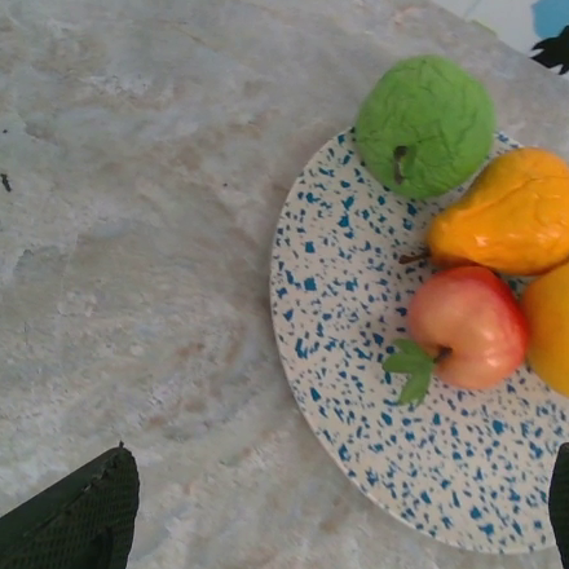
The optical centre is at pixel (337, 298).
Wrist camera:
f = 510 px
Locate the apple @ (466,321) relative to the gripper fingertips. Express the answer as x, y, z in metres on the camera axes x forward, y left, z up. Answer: [0.130, -0.056, 0.023]
